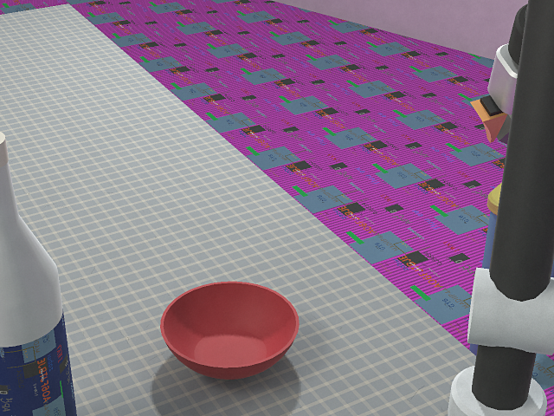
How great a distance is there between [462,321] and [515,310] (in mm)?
1486

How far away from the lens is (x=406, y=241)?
2.489m

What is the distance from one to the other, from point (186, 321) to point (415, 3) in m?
2.999

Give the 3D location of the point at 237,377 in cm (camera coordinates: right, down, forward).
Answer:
(-3.6, 15.4, 85.2)

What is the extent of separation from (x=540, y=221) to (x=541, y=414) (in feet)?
0.609

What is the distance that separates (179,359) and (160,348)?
6.8 cm

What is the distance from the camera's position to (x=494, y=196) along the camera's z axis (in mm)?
1784

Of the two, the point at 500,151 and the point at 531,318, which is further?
the point at 500,151

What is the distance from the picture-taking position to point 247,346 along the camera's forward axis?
36.08 inches

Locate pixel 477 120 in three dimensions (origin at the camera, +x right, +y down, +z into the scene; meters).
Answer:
(0.671, -0.291, 3.127)

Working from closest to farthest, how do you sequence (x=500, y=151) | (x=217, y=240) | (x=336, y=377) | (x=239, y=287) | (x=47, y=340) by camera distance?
(x=47, y=340)
(x=336, y=377)
(x=239, y=287)
(x=217, y=240)
(x=500, y=151)

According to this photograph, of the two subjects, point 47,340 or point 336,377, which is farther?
point 336,377

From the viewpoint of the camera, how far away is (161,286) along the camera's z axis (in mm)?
1007

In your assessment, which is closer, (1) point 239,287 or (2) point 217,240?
(1) point 239,287

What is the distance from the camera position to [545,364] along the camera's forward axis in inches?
81.44

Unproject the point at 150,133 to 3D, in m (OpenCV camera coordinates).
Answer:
(-0.179, -0.104, 1.319)

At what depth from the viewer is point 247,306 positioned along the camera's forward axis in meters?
0.943

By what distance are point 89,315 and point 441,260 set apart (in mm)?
1578

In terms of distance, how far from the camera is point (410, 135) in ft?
9.930

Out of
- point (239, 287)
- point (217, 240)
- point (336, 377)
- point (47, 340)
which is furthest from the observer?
point (217, 240)

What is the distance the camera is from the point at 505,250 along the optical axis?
73.9 cm

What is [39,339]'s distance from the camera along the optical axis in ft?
2.279

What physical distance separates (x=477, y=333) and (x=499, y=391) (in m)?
0.068
